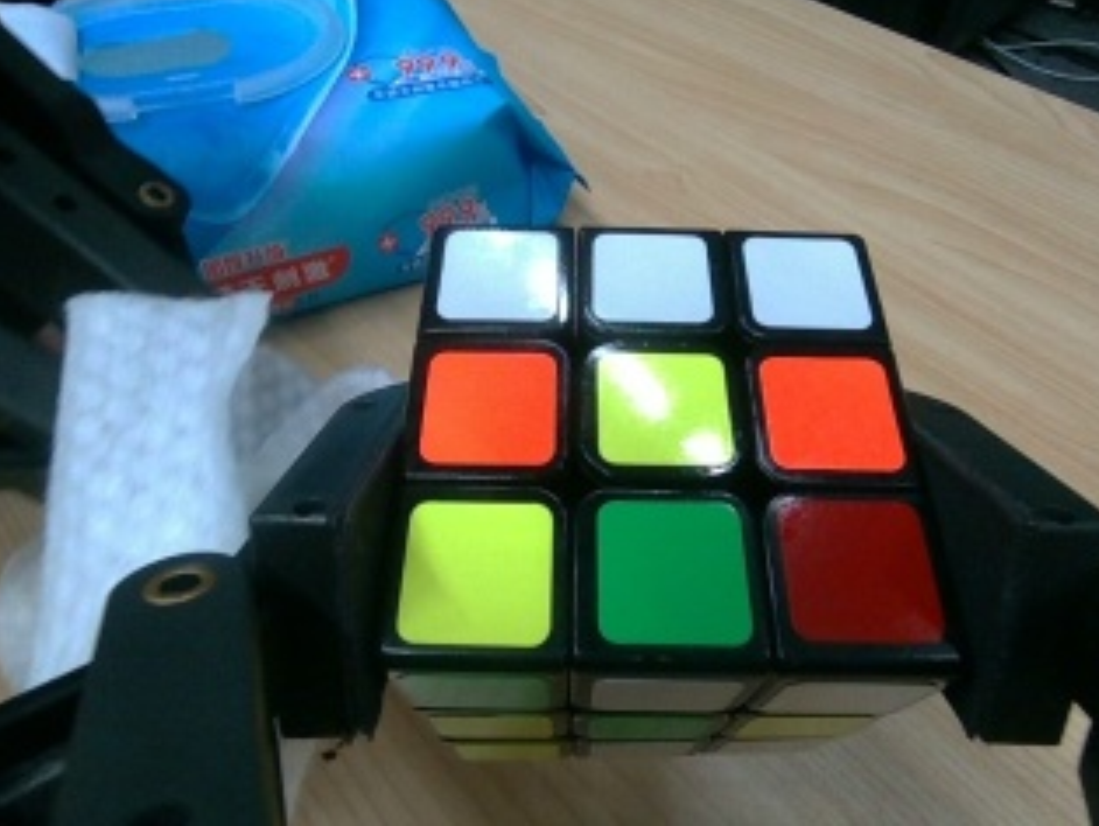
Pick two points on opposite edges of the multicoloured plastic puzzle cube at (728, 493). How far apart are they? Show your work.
True size: about 4.9 cm
Opposite edges: (404, 493), (922, 493)
Apparent size = 922 - 404 = 518 px
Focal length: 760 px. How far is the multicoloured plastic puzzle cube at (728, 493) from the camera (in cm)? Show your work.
Depth = focal length * true size / apparent size = 760 * 4.9 / 518 = 7.2 cm
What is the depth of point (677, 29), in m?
0.406
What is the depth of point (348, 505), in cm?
6.0
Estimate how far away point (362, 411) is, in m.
0.079
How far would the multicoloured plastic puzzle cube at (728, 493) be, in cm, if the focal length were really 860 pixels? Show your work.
Depth = focal length * true size / apparent size = 860 * 4.9 / 518 = 8.1 cm
